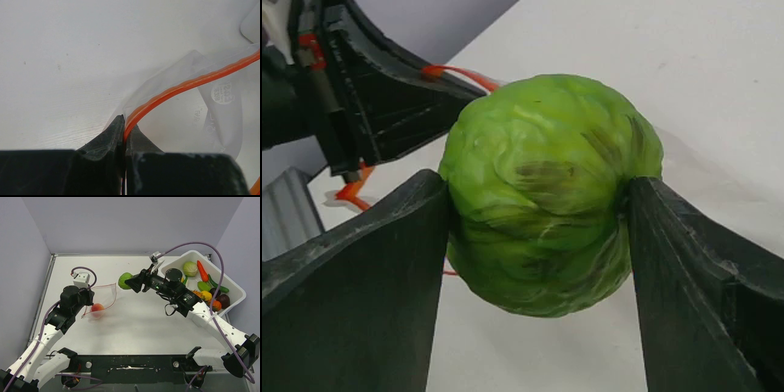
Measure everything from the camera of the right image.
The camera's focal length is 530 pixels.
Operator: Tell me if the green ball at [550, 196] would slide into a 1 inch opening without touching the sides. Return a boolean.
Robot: False
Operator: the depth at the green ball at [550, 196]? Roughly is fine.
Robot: 5 inches
